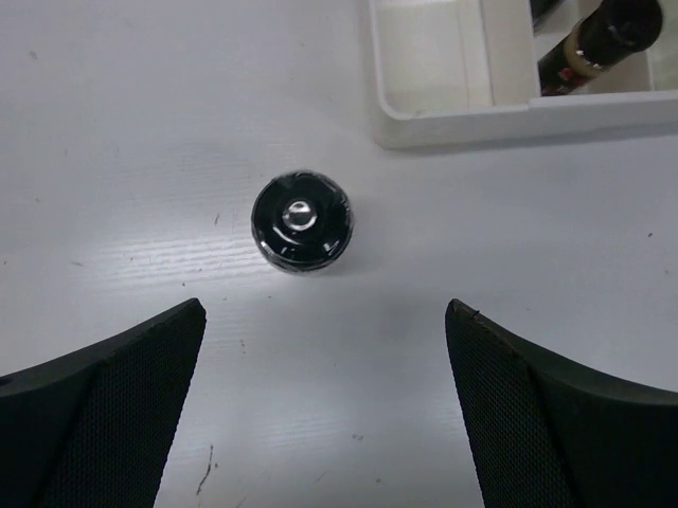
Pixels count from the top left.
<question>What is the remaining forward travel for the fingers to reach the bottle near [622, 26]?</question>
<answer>181 mm.</answer>
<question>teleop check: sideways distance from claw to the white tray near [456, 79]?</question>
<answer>103 mm right.</answer>
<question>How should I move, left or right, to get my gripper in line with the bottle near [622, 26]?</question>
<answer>Right.</answer>
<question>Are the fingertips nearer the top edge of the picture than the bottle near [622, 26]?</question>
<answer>No.</answer>
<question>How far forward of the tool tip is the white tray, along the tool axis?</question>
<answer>258 mm.</answer>
